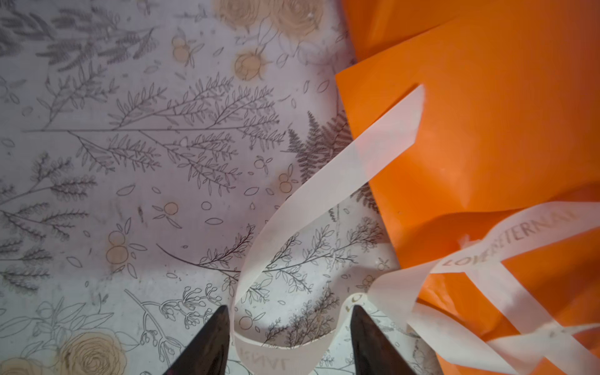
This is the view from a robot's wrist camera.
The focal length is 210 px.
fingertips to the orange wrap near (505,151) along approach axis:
68 mm.
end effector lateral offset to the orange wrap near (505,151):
Right by 137 mm.
